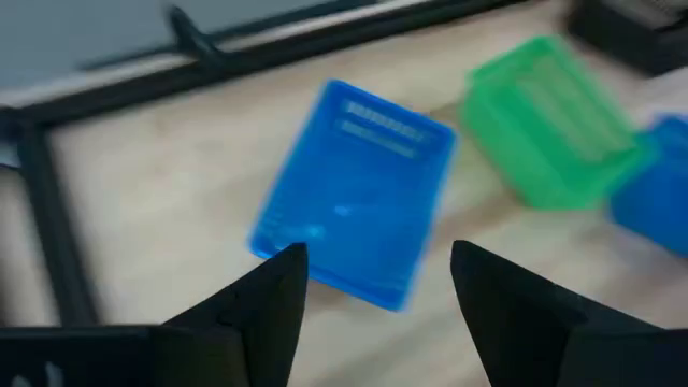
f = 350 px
Input: In this wrist-cam shot, is the green basket at pixel (550, 129) right of the fingers?
A. Yes
B. No
Output: A
Input: Ignoring left-right and up-down, how far ahead of the fingers along the gripper's pointing direction is the green basket at pixel (550, 129)?
A. 1070mm
B. 274mm
C. 541mm
Output: B
Input: Tell me how much farther the gripper must advance to line up with the blue basket at pixel (352, 199).
A. 194mm
B. 78mm
C. 50mm
D. 123mm
Output: A
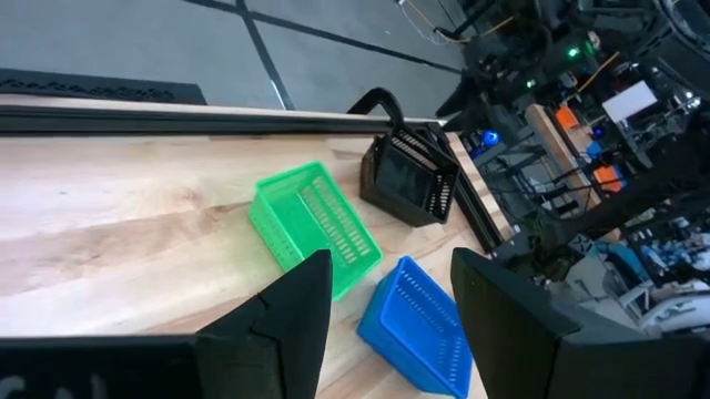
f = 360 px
Input: In this wrist-cam shot, is the blue basket at pixel (411, 328) right of the fingers?
A. Yes
B. No
Output: A
Input: Ignoring left-right and up-down, how far ahead of the fingers along the gripper's pointing direction is the blue basket at pixel (411, 328)?
A. 310mm
B. 594mm
C. 162mm
D. 85mm
Output: A
Input: Tell me how much farther the gripper must advance to line up with the green basket at pixel (306, 221).
A. 182mm
B. 346mm
Output: B
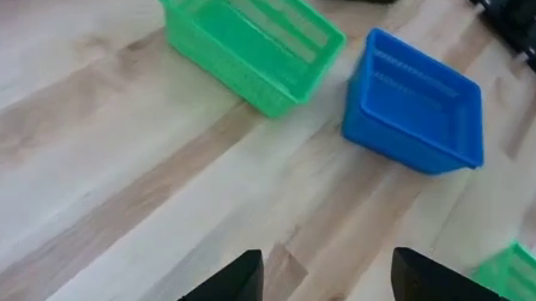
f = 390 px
Input: In this wrist-cam shot, is the blue basket at pixel (414, 103) right of the fingers?
A. No
B. Yes
Output: B
Input: Ignoring left-right and up-down, how far ahead of the fingers along the gripper's pointing direction is the green basket at pixel (521, 268)?
A. 272mm
B. 433mm
Output: A
Input: Tell me how much farther the gripper must advance to line up with the blue basket at pixel (414, 103).
A. 890mm
B. 587mm
C. 387mm
Output: C
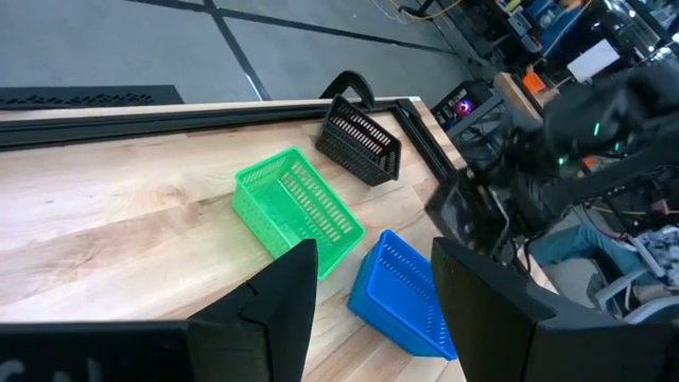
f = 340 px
Input: In this wrist-cam shot, is the green basket at pixel (291, 208) right of the fingers?
A. Yes
B. No
Output: B
Input: Ignoring left-right and up-down, how far ahead of the fingers along the gripper's pointing direction is the green basket at pixel (291, 208)?
A. 84mm
B. 698mm
C. 345mm
D. 171mm
Output: C
Input: Tell me how much farther the gripper must advance to line up with the blue basket at pixel (401, 301).
A. 148mm
B. 321mm
Output: B
